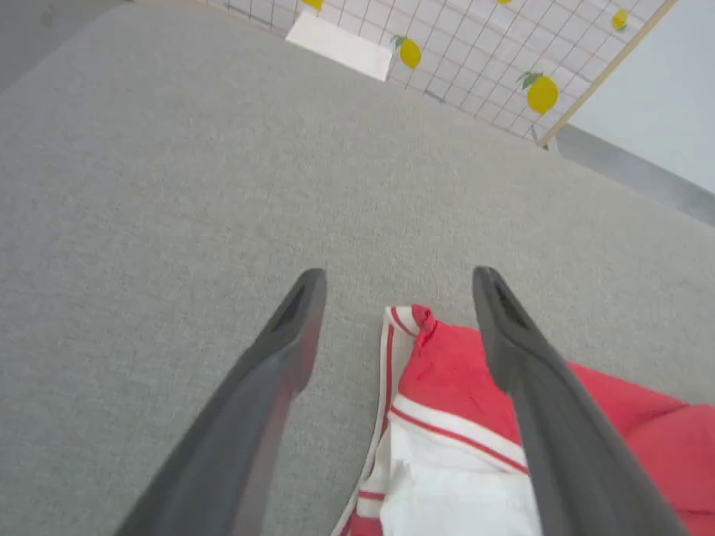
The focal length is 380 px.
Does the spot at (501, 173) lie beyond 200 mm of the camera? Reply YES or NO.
YES
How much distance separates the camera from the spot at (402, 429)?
About 227 mm
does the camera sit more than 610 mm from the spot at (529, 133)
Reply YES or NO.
YES
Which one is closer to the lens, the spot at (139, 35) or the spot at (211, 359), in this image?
The spot at (211, 359)
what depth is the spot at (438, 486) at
About 219 mm
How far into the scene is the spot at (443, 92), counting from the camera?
About 911 mm
